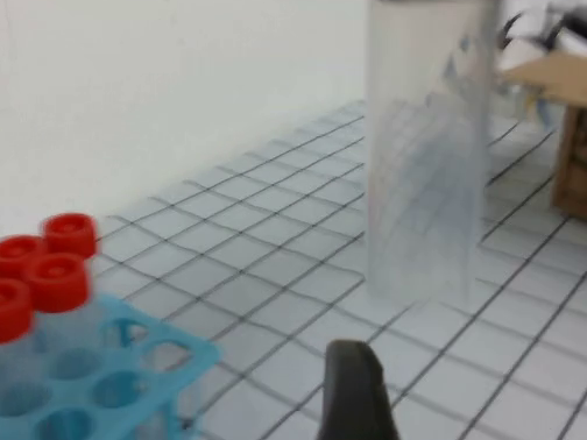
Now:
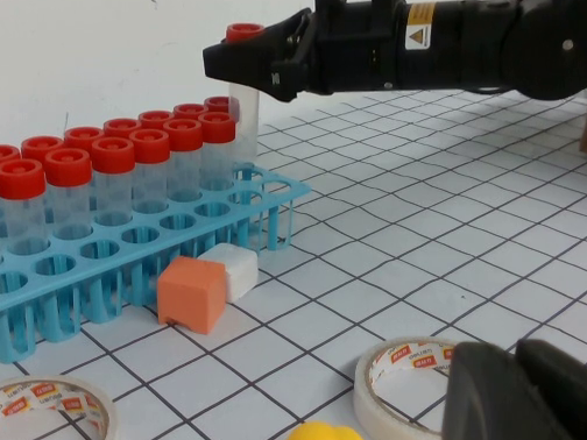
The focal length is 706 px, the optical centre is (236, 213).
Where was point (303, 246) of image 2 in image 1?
[220, 433]
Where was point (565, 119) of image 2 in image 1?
[514, 158]
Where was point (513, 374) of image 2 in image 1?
on the gripper
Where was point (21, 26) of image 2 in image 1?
out of view
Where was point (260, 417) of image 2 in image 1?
out of view
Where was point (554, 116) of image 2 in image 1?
[500, 155]
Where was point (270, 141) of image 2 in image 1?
[159, 225]
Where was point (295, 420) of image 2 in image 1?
out of view
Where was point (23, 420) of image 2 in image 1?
out of view
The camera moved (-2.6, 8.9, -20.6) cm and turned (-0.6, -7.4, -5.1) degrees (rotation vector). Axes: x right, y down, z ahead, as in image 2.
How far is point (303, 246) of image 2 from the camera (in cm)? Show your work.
Match in image 1: (220, 433)
Lens distortion: small
Corrected for the turn = (220, 433) rotated by (0.6, 7.4, 5.1) degrees = (292, 427)
Disparity in y = 427 - 246 = 181 px
Pixels from centre = 427 - 213 = 214 px
Depth = (focal length * move down - pixels from centre * move ahead) / disparity = (706 * 8.9 - 214 * (-20.6)) / 181 = (6283.4 - (-4408.4)) / 181 = 10691.8 / 181 = 59.1 cm
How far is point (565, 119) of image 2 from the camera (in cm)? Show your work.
Match in image 1: (514, 158)
Lens distortion: small
Corrected for the turn = (514, 158) rotated by (0.6, 7.4, 5.1) degrees = (630, 178)
Disparity in x = 630 - 565 = 65 px
Pixels from centre = 630 - 236 = 394 px
Depth = (focal length * move right - pixels from centre * move ahead) / disparity = (706 * (-2.6) - 394 * (-20.6)) / 65 = (-1835.6 - (-8116.4)) / 65 = 6280.8 / 65 = 96.6 cm
